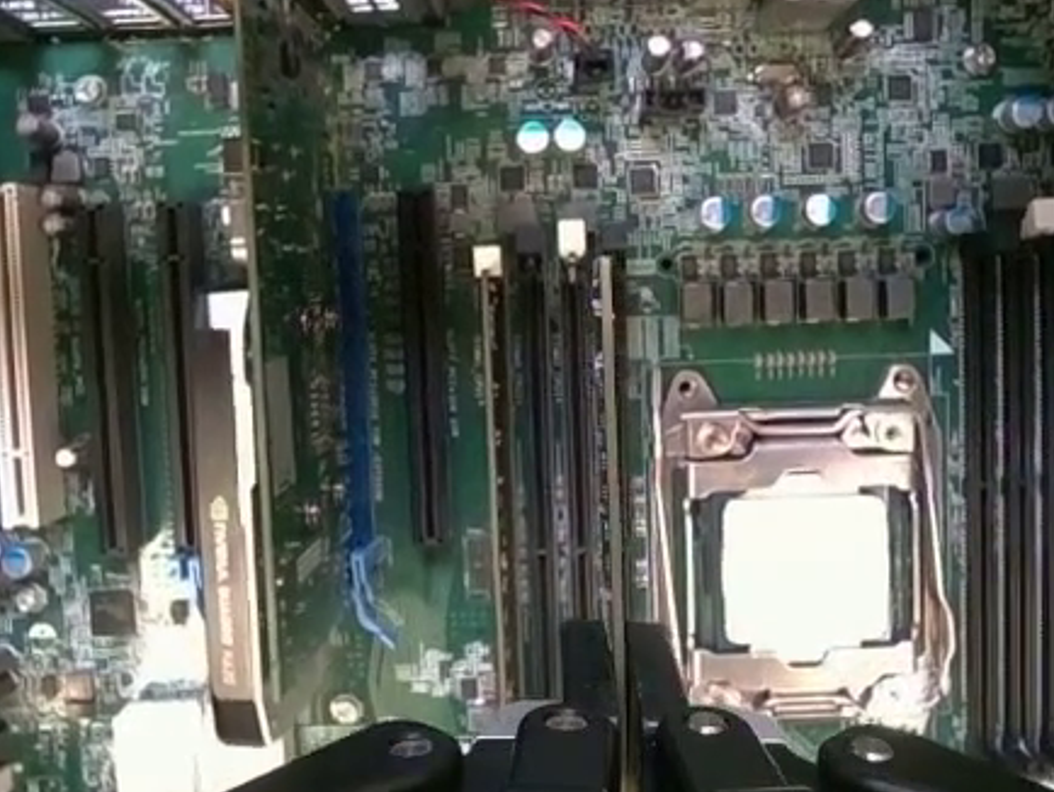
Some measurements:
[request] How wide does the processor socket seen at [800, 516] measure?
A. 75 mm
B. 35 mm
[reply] A.
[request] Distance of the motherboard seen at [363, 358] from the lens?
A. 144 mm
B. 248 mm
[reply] B.
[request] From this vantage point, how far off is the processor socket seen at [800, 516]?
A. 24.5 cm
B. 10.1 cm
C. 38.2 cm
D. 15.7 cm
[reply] A.
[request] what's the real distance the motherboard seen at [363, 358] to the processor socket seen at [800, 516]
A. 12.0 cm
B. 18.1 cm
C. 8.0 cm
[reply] A.
